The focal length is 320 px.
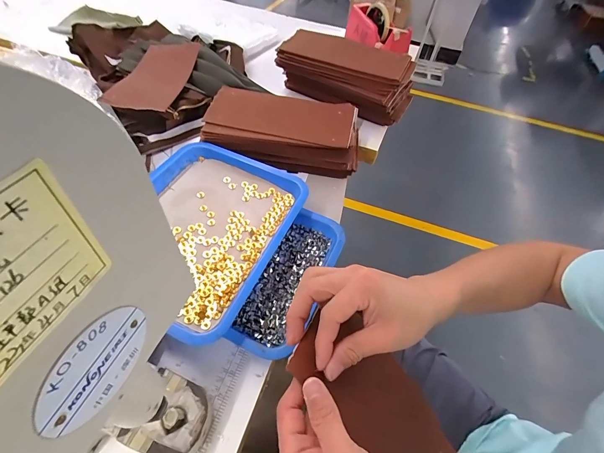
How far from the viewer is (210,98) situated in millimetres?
619

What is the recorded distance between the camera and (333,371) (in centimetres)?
27.3

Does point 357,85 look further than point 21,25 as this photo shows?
No

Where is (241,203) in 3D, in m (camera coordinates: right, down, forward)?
(-0.091, -0.035, 0.484)

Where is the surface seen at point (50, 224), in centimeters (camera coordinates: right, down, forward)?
(-7.2, -0.1, 9.1)

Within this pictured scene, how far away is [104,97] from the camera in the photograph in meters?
0.522

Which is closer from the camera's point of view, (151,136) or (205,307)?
(205,307)

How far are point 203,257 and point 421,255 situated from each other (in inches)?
47.67

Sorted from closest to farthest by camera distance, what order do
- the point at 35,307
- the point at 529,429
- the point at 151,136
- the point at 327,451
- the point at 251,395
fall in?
the point at 35,307 < the point at 327,451 < the point at 251,395 < the point at 529,429 < the point at 151,136

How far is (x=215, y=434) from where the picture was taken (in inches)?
13.23

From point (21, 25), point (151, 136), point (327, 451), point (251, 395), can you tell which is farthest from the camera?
point (21, 25)

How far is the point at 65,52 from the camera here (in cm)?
73.5

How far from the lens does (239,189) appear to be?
1.642 feet

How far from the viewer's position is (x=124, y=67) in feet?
2.063

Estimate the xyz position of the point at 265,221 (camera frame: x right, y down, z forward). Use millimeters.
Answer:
(-53, -7, 467)

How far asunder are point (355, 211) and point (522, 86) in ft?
5.715

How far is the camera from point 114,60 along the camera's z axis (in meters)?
0.675

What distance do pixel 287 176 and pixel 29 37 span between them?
80.5 cm

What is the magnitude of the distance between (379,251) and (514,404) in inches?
29.11

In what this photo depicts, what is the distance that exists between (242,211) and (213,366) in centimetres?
21.3

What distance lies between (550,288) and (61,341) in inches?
18.07

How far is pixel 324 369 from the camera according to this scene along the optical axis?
0.273 m

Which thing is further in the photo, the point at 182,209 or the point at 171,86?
the point at 171,86
